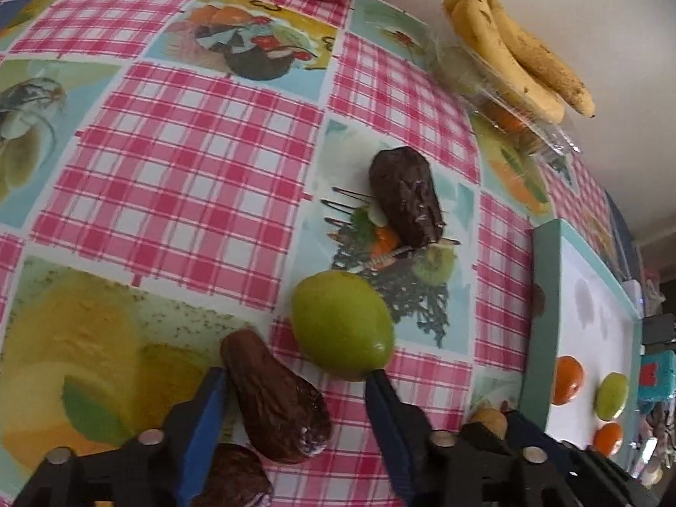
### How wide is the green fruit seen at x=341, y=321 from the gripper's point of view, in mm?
36

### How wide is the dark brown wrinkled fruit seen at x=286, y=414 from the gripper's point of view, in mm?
26

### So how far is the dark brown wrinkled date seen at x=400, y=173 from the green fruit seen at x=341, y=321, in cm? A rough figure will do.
8

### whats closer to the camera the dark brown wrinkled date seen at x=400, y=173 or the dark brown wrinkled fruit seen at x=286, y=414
dark brown wrinkled fruit

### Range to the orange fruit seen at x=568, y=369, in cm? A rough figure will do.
16

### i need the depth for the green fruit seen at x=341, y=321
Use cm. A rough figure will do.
11

